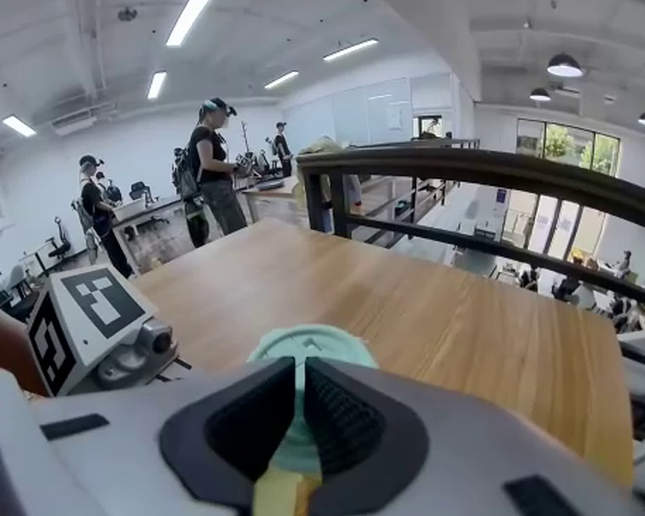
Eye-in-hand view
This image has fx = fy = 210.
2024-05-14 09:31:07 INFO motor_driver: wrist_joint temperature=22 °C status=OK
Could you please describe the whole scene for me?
The photo shows a wood-topped table beside a dark railing, on an upper level of a bright, white-walled room. Several people wearing caps and backpacks stand near other tables on the left, while a lower area with large windows can be seen on the right. The gripper's jaws are in the foreground, near a pale green object.
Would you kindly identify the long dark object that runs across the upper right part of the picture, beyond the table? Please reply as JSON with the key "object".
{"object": "railing"}
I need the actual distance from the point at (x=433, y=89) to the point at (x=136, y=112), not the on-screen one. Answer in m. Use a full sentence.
The direct distance between the point at (x=433, y=89) and the point at (x=136, y=112) works out to 6.85 meters.
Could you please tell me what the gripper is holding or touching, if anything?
The gripper's jaws are at a pale green, rounded object, though it isn't clear whether they are actually gripping it.
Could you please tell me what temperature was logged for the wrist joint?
The logged wrist joint temperature was 22 °C.
